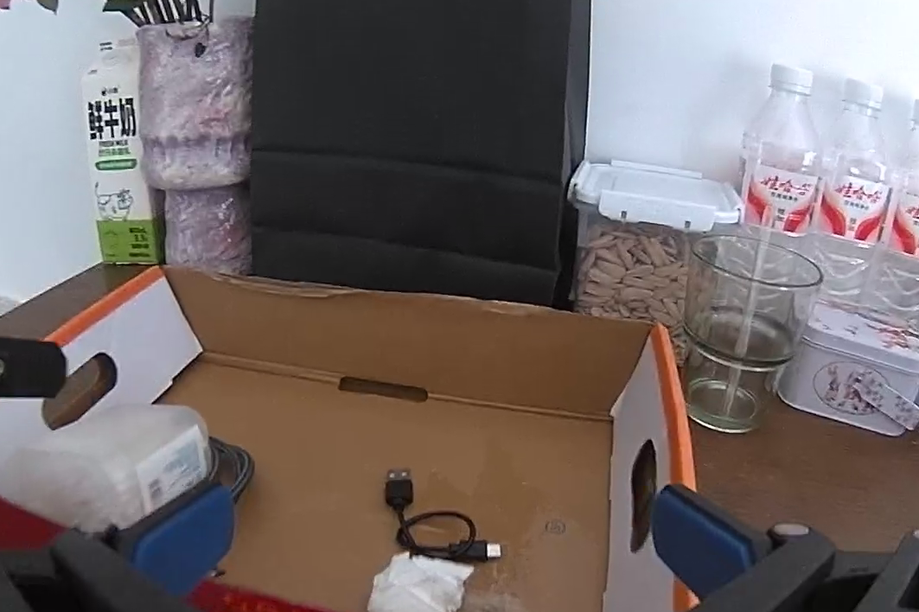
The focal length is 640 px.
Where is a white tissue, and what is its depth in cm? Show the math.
Location: (416, 590)
Edge pixels: (373, 583), (462, 600)
Apparent span = √((462 − 373)² + (600 − 583)²) = 91 px
Physical span ≈ 3.6 cm
Depth = focal length × physical span ÷ apparent span = 640 × 3.6 ÷ 91 = 25.3 cm
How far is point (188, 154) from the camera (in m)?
0.508
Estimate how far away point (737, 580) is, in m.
0.073
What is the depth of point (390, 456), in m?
0.360
